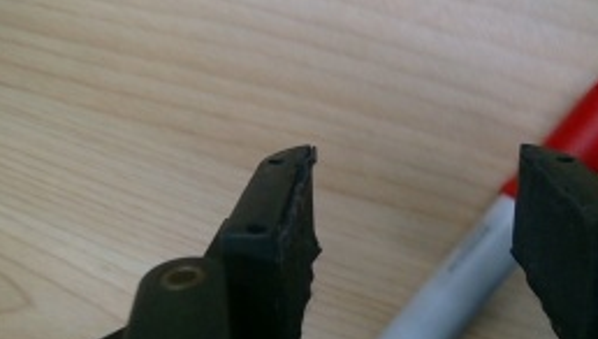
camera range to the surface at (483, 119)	13.6 cm
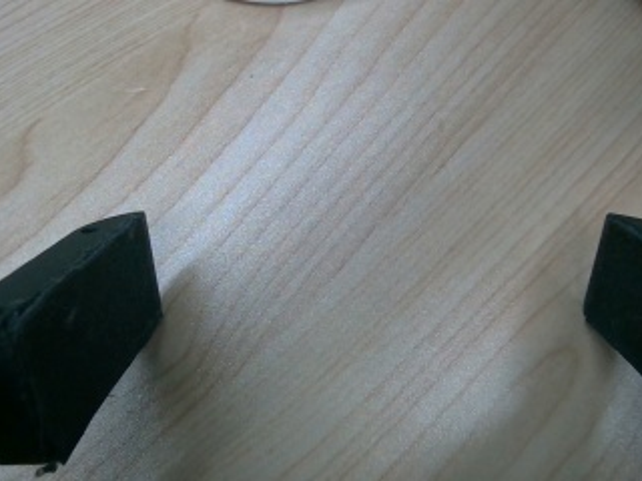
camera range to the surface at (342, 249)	10.1 cm
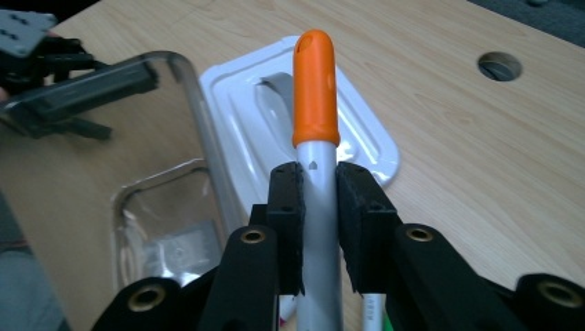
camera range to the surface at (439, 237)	6.8 cm
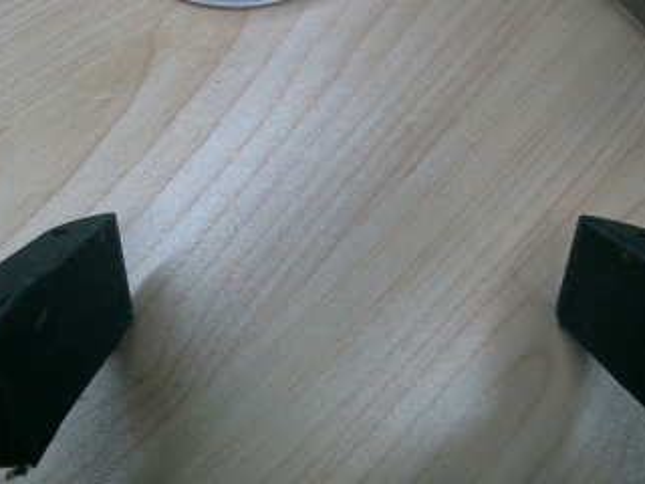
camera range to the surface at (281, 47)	12.3 cm
